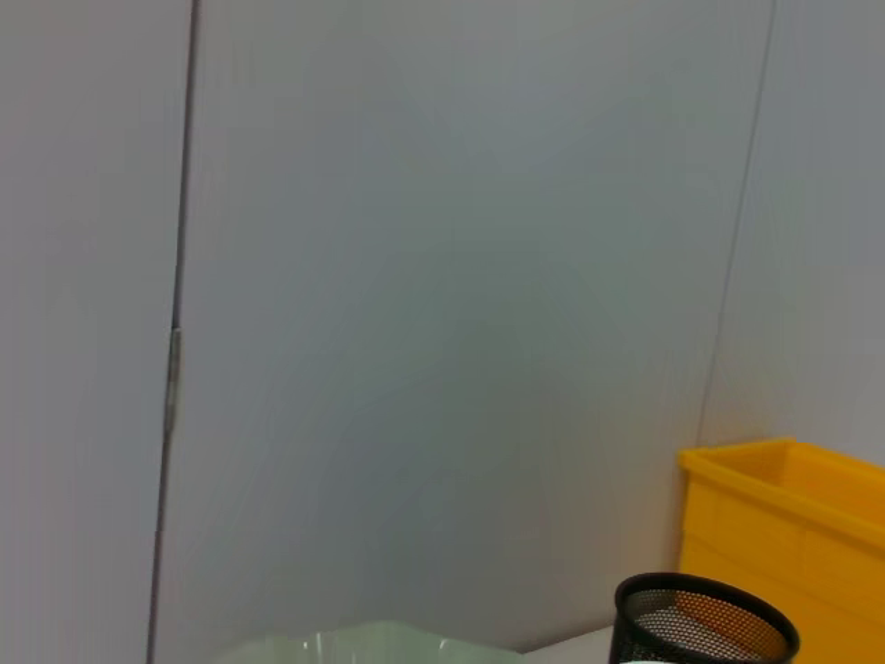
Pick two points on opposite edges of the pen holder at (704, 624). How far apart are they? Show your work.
Actual size ≈ 8.4 cm
Edge pixels: (616, 617), (786, 617)
Size in the image = 786 - 616 = 170 px
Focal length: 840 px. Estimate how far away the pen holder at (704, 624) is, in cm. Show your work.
Distance = focal length * actual size / size in the image = 840 * 8.4 / 170 = 41.5 cm
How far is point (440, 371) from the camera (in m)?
0.458
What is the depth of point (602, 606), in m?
0.586
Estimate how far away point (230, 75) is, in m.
0.359
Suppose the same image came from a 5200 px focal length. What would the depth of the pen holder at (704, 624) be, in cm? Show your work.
Distance = focal length * actual size / size in the image = 5200 * 8.4 / 170 = 256.9 cm
